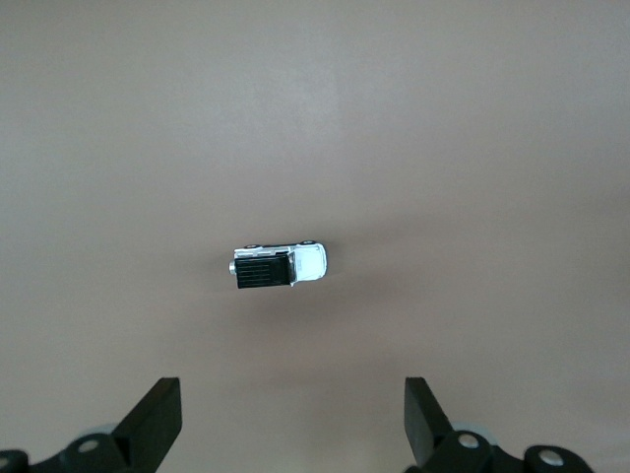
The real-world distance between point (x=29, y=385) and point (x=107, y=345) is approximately 14.1cm.
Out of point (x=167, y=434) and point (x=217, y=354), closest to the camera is point (x=167, y=434).
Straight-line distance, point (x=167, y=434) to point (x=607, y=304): 66.9cm.
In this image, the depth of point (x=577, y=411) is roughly 61.7cm.
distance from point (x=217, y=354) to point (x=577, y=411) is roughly 58.8cm
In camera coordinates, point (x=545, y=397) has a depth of 61.1cm.
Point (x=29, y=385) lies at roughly 57.8cm from the camera.
